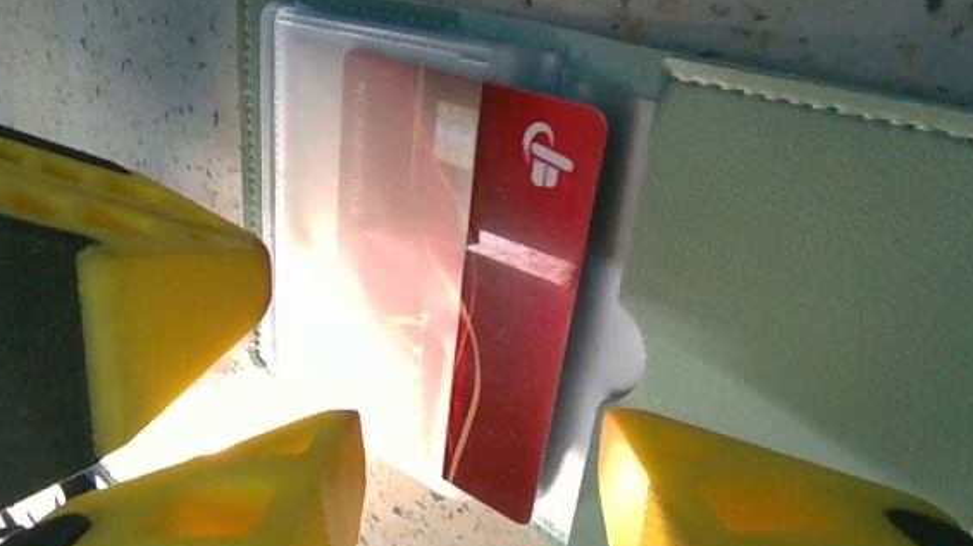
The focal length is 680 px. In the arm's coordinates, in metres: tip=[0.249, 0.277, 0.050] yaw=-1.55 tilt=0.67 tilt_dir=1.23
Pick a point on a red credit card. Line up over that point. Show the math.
Red credit card: at (539, 143)
Spot straight below the gripper: (594, 349)
Gap right in the picture ~ -0.007 m
Gap up in the picture ~ 0.037 m
Picture right, in the arm's axes = (cos(yaw), sin(yaw)) = (cos(-1.55), sin(-1.55)) = (0.021, -1.000)
Picture up, in the arm's axes = (-sin(yaw), cos(yaw)) = (1.000, 0.021)
Move = gap right * picture right + gap up * picture up = -0.007 * (0.021, -1.000) + 0.037 * (1.000, 0.021) = (0.037, 0.008) m
Goal = tip + move = (0.249, 0.277) + (0.037, 0.008) = (0.286, 0.285) m
Distance to move = sqrt(0.037**2 + 0.008**2) = 0.038 m
Lined up already (within 0.02 m)? 0.038 >= 0.02, so no
